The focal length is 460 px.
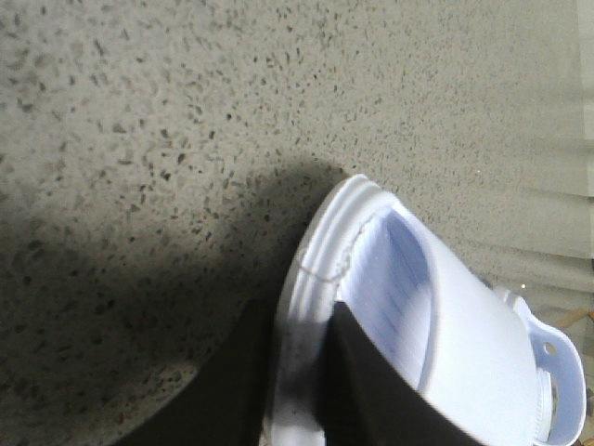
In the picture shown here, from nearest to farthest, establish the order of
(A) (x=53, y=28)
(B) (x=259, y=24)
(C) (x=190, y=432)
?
(C) (x=190, y=432), (A) (x=53, y=28), (B) (x=259, y=24)

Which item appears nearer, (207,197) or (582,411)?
(207,197)

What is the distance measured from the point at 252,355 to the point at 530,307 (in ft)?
1.520

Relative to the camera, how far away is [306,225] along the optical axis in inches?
6.49

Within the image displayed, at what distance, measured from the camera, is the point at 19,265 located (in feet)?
0.304

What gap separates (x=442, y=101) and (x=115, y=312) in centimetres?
19.9

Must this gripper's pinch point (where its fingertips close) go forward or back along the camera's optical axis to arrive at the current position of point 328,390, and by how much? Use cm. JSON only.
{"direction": "back", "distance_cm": 1.7}

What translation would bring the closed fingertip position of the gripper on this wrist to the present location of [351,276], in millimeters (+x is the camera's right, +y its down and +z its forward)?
(18, -9, 35)

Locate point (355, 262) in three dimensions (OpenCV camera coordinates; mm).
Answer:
(19, 19, 152)

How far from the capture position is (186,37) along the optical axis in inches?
4.61

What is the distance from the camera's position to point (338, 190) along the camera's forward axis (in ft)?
0.462

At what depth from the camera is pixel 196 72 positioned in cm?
12.1

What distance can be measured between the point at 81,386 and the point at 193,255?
40 millimetres

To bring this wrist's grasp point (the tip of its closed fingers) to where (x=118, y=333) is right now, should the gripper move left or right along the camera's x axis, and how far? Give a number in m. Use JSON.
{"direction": "left", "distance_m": 0.043}

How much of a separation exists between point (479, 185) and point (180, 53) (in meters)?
0.246

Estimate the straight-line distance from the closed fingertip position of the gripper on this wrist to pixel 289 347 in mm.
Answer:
13

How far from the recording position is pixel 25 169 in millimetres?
92

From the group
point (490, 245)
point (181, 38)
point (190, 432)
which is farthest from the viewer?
point (490, 245)

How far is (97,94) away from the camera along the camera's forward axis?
0.101m

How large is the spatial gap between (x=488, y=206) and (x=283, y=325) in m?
0.265

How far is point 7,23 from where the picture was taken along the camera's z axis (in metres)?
0.087

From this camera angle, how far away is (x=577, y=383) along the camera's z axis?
37.2 centimetres

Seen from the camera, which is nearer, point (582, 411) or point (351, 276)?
point (351, 276)

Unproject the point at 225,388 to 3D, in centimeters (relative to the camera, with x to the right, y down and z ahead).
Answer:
(-1.2, 3.0, 7.5)

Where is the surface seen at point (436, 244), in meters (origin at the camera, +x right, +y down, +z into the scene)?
(0.052, 0.015, 0.170)

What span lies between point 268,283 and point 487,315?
0.096 meters

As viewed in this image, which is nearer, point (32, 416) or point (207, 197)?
point (32, 416)
